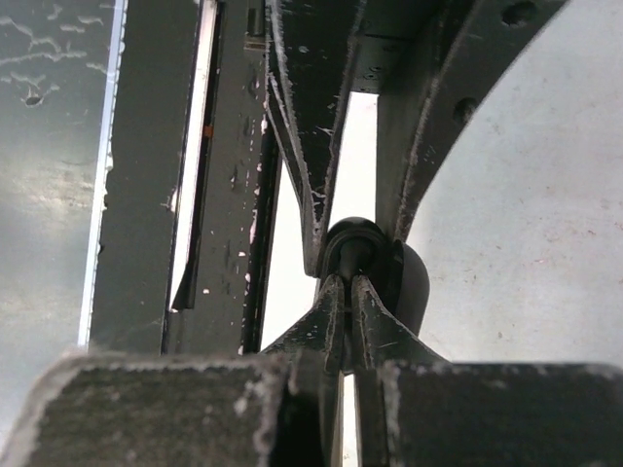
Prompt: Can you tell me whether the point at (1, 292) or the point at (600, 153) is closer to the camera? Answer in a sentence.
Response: Measured from the camera, the closer of the point at (1, 292) and the point at (600, 153) is the point at (600, 153).

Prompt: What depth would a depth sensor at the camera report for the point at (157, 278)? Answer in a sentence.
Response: From the lens, the point at (157, 278) is about 0.320 m away.

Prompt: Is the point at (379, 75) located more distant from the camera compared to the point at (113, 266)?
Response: No

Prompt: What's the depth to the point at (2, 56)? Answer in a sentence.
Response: In camera coordinates, the point at (2, 56) has a depth of 0.349 m.

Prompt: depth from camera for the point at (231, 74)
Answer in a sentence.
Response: The point at (231, 74) appears at a camera distance of 0.315 m.

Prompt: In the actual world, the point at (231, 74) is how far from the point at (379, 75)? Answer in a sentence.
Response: The point at (231, 74) and the point at (379, 75) are 0.185 m apart.

